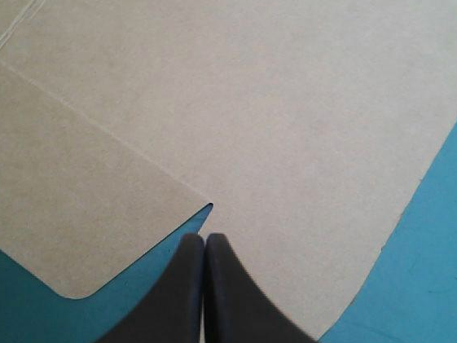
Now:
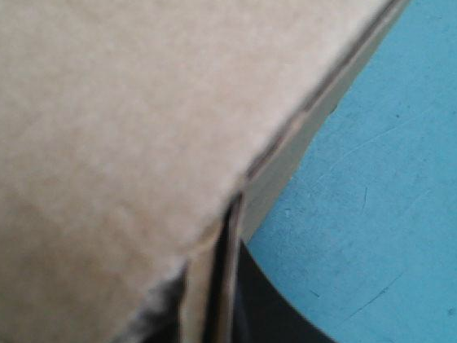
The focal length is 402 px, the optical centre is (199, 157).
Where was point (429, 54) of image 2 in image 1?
out of view
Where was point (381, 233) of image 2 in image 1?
out of view
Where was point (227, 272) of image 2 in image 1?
on the gripper
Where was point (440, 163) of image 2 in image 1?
out of view
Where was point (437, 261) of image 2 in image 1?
out of view
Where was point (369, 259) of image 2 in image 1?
out of view
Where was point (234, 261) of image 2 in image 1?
on the gripper
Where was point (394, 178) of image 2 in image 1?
out of view
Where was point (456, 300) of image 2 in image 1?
out of view
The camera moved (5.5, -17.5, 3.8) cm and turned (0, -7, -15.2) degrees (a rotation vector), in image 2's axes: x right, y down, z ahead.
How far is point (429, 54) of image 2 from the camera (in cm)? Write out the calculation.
Same point in image 1: out of view, so can't triangulate
Depth by eye ≈ 26.7 cm
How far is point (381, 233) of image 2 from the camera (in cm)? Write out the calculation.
Same point in image 1: out of view, so can't triangulate
Depth by eye ≈ 24.3 cm
